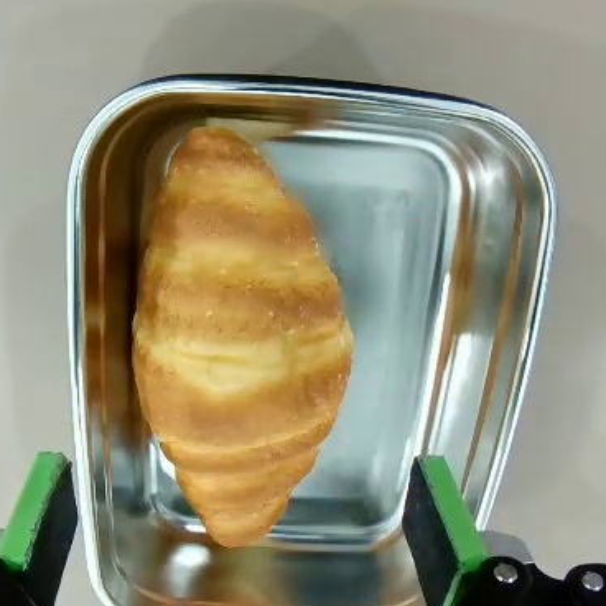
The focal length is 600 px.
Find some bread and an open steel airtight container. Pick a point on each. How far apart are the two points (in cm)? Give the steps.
Bread: pixel (244, 333), depth ~ 16.4 cm
Open steel airtight container: pixel (526, 292), depth ~ 15.1 cm
Gap across the image ~ 7.8 cm
Depth gap = 16.4 - 15.1 = 1.3 cm
Distance = sqrt(gap across the image**2 + depth gap**2) = sqrt(7.8**2 + 1.3**2) = 7.9 cm
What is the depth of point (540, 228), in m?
0.141
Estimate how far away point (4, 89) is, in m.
0.190
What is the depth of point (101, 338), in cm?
17.4
